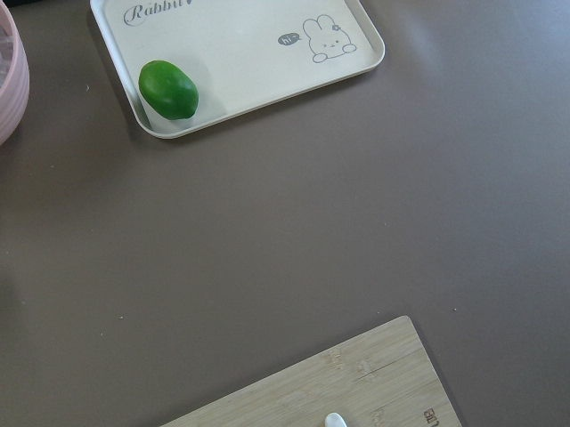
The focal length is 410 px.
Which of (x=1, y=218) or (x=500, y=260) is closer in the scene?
(x=1, y=218)

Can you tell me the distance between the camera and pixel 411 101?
48.7 cm

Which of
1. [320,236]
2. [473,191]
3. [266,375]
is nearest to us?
[266,375]

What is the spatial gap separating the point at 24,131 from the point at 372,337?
1.323ft

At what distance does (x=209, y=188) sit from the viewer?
42.5 cm

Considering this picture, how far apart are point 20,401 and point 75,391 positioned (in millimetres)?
44

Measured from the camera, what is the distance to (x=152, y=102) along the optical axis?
0.413m

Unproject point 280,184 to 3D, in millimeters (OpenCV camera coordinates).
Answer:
(-6, -33, 435)

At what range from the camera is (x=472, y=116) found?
491 mm

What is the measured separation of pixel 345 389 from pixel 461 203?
0.234 m

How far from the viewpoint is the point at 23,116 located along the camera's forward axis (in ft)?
1.397

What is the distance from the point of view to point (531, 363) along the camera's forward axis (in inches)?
16.00

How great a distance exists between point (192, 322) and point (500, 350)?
30.0cm

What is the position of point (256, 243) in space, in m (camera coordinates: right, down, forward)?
(-0.029, 0.027, 0.413)

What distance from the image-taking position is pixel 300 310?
0.397 meters

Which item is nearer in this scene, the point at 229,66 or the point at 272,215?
the point at 272,215

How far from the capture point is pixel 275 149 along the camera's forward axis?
1.467 feet

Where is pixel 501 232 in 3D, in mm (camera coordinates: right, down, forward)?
(234, 18, 448)

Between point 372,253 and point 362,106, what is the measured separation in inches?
6.81

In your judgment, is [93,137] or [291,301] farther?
[93,137]

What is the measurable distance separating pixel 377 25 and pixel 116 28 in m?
0.310

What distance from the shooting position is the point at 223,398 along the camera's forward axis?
36.2 cm

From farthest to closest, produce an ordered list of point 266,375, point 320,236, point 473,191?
point 473,191
point 320,236
point 266,375
